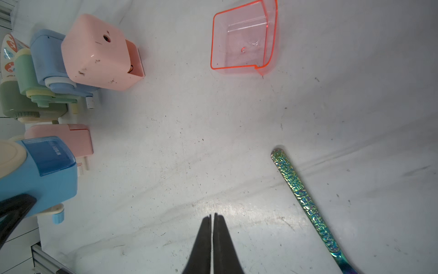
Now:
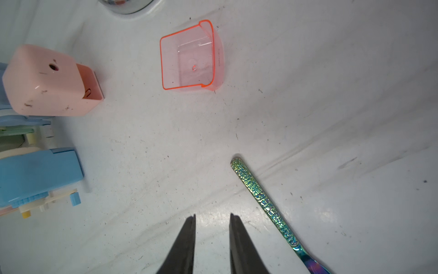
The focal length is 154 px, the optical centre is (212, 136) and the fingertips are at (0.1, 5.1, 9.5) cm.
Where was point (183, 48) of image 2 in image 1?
[233, 28]
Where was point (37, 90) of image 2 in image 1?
[92, 58]
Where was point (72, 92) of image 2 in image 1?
[121, 64]
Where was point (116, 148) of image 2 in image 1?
[151, 126]
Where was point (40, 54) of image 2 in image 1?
[96, 24]
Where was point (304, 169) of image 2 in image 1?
[358, 172]
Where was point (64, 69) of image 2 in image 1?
[115, 42]
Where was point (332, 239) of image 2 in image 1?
[382, 252]
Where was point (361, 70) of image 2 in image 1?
out of view
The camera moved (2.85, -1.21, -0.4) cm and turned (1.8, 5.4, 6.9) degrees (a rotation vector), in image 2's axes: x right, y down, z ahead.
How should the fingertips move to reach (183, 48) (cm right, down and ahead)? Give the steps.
Same point in image 1: (233, 28)
Lens distortion: small
Corrected for the turn = (233, 28) rotated by (-1.8, -5.4, -6.9) degrees = (206, 35)
Disparity in x = 206 - 183 = 23 px
Pixels from centre = 206 - 212 = -6 px
Depth = (focal length × move right - pixels from centre × move ahead) / disparity = (154 × 2.85 - (-6) × (-0.4)) / 23 = (438.9 - 2.4) / 23 = 436.5 / 23 = 19.0 cm
Right of the camera ≈ -3.6 cm
Down from the camera ≈ -10.2 cm
Offset = (right, down, depth) - fingertips = (-3.6, -10.2, 19.0) - (0.1, 5.1, 9.5) = (-3.7, -15.3, 9.5) cm
Is that point where the fingertips would close? no
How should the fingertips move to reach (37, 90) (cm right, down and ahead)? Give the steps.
Same point in image 1: (92, 58)
Lens distortion: small
Corrected for the turn = (92, 58) rotated by (-1.8, -5.4, -6.9) degrees = (60, 74)
Disparity in x = 60 - 37 = 23 px
Pixels from centre = 60 - 212 = -152 px
Depth = (focal length × move right - pixels from centre × move ahead) / disparity = (154 × 2.85 - (-152) × (-0.4)) / 23 = (438.9 - 60.8) / 23 = 378.1 / 23 = 16.4 cm
Right of the camera ≈ -18.8 cm
Down from the camera ≈ -4.7 cm
Offset = (right, down, depth) - fingertips = (-18.8, -4.7, 16.4) - (0.1, 5.1, 9.5) = (-18.9, -9.8, 6.9) cm
Is that point where the fingertips would close? no
